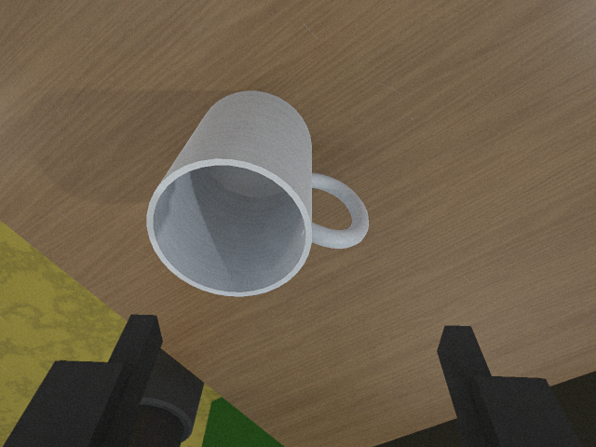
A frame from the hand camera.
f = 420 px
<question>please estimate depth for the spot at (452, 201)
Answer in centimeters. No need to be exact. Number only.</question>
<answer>31</answer>
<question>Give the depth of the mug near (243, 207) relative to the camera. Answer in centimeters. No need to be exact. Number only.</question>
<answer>29</answer>
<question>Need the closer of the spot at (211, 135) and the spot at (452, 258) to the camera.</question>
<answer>spot at (211, 135)</answer>
